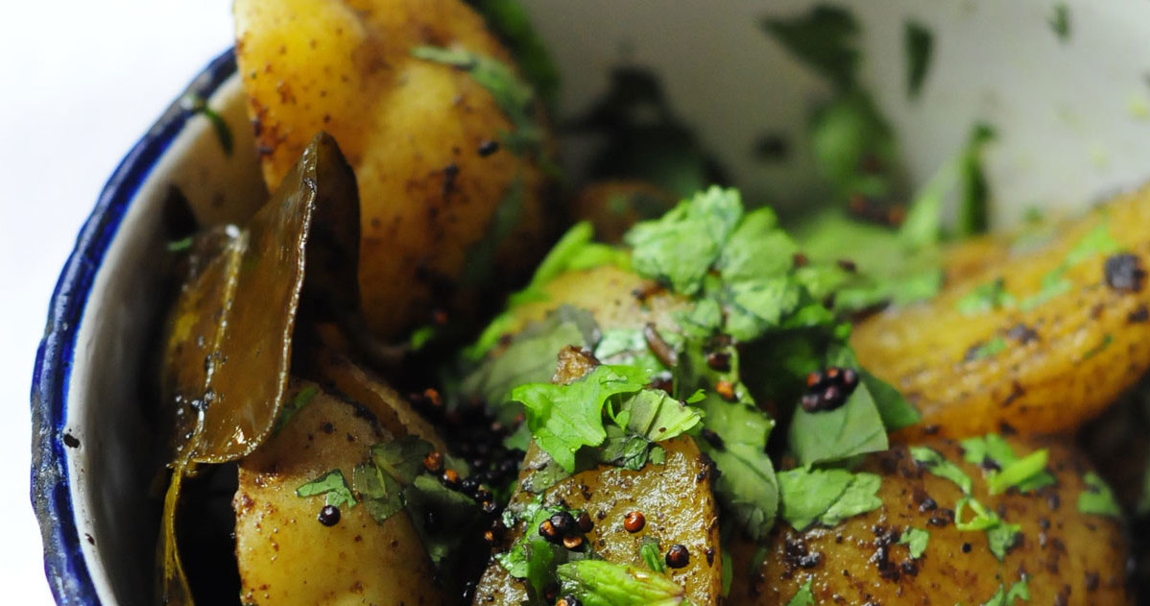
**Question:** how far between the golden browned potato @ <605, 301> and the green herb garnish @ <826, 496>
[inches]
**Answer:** My estimate is 1.4 in.

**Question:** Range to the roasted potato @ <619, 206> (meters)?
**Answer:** 0.210 m.

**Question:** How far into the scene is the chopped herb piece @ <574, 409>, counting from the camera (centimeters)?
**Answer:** Looks like 15.9 cm.

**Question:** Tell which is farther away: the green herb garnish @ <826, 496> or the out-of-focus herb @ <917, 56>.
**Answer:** It's the out-of-focus herb.

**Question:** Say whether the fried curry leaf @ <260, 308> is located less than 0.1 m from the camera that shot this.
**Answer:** no

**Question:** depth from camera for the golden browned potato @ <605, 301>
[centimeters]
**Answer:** Depth: 18.0 cm.

